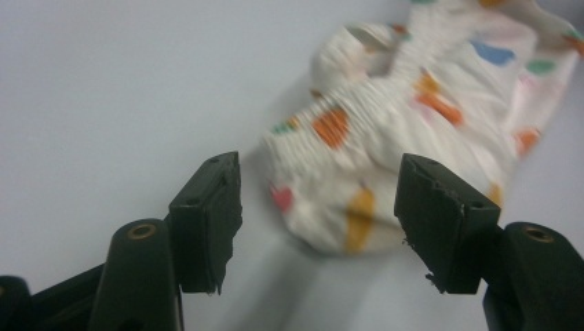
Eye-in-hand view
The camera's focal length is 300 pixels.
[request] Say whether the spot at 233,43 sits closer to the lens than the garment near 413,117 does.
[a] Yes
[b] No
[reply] b
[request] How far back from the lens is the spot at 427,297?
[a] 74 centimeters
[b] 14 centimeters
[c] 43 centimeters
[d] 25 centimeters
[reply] b
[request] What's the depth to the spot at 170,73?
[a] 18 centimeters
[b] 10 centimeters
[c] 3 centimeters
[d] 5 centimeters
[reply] a
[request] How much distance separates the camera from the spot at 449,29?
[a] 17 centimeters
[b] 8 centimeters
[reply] a
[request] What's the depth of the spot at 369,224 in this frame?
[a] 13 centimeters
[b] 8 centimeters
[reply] a
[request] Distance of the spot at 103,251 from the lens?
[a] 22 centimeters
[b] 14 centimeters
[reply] b
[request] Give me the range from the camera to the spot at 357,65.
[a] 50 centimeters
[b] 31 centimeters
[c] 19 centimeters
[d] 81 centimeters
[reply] c
